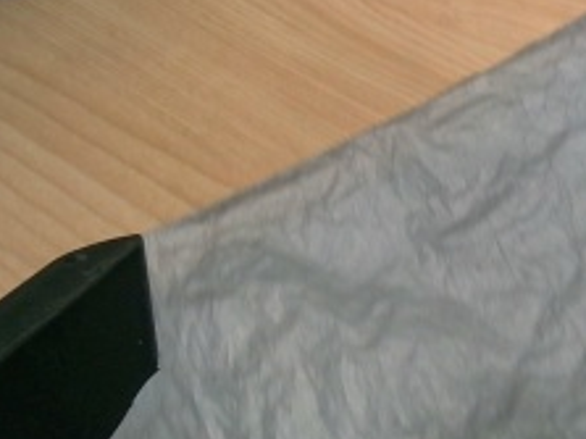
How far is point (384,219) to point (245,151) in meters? 0.056 m
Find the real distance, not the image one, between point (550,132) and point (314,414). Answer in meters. 0.117 m
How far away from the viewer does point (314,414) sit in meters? 0.150 m
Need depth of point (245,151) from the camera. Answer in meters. 0.201 m
